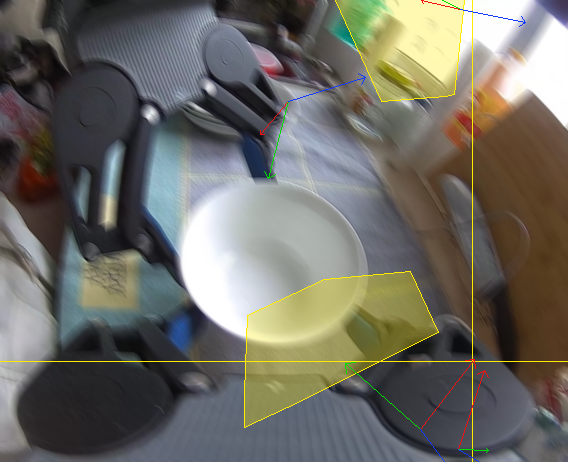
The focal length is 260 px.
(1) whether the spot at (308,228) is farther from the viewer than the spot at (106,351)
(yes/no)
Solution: Yes.
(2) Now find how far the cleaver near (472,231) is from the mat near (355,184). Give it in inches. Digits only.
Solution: 7.1
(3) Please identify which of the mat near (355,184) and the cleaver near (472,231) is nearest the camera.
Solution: cleaver
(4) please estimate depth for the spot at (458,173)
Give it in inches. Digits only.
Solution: 12.0
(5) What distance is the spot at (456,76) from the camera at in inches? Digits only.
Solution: 10.8
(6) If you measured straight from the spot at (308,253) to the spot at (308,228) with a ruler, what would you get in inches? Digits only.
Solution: 0.6
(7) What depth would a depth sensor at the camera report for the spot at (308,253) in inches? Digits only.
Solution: 6.7
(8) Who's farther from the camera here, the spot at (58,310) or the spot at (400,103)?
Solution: spot at (400,103)
